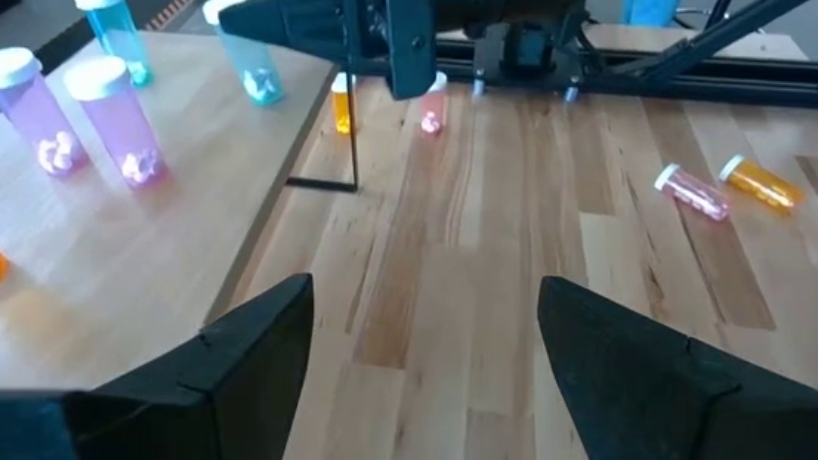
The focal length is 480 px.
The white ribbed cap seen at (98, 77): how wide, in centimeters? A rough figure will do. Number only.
3
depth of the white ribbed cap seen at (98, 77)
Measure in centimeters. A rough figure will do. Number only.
21
